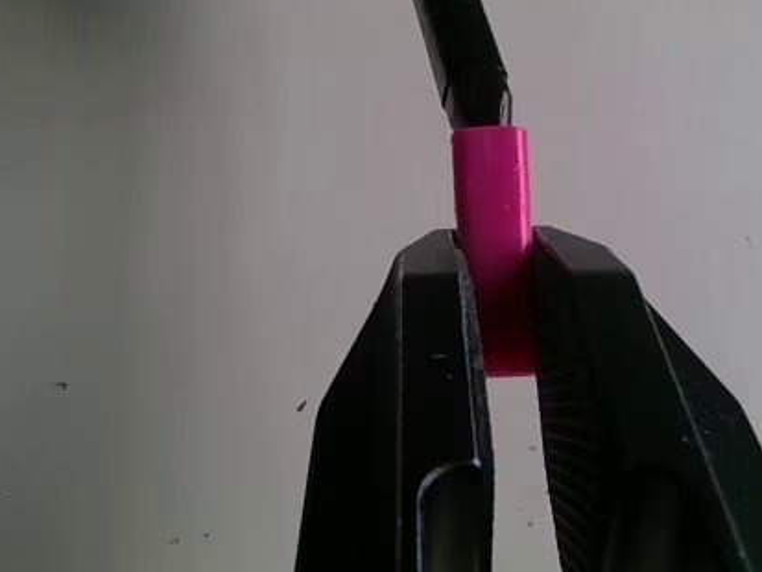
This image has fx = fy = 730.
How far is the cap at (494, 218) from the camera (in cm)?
9.4
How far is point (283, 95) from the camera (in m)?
0.191
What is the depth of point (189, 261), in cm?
16.3
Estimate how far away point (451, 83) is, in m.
0.100
